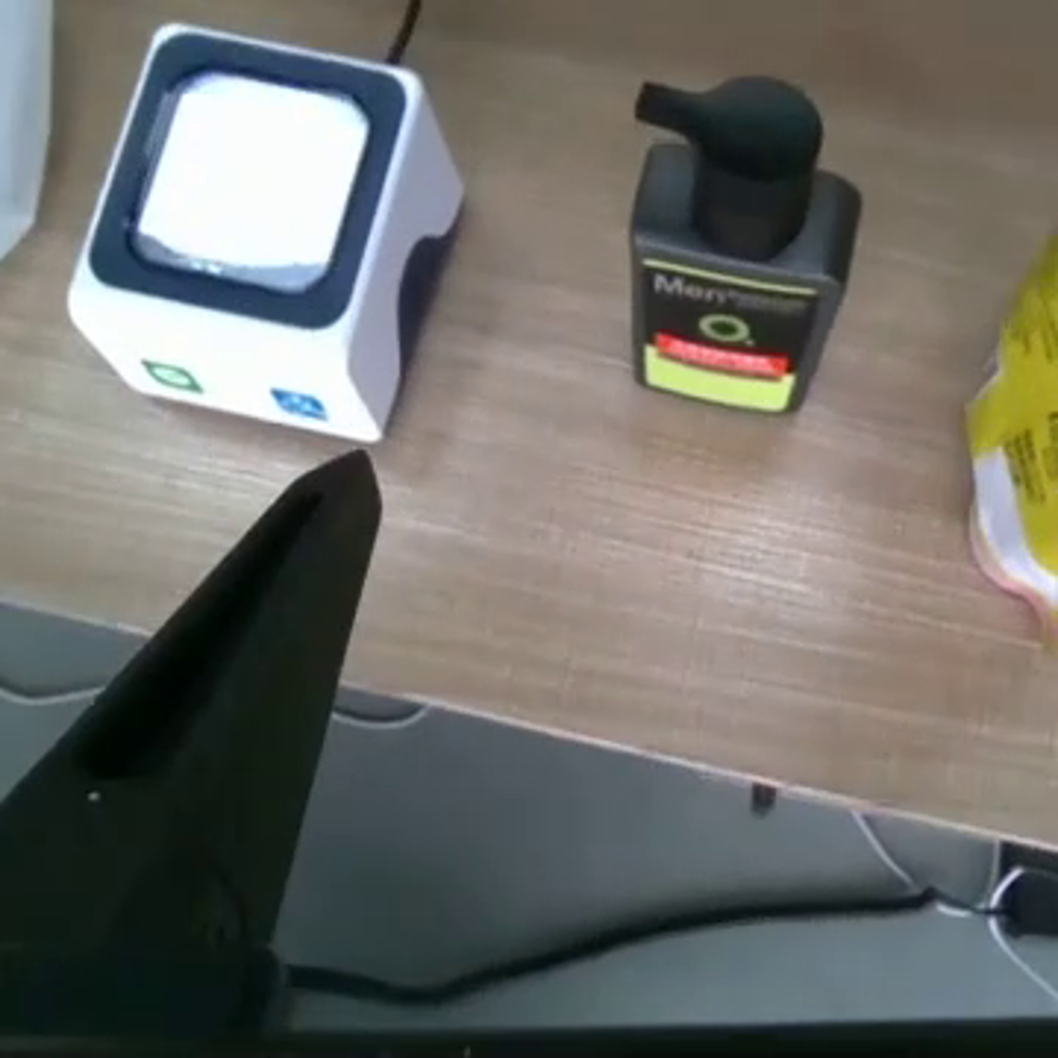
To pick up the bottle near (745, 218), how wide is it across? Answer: About 63 millimeters.
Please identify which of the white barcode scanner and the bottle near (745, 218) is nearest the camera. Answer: The bottle.
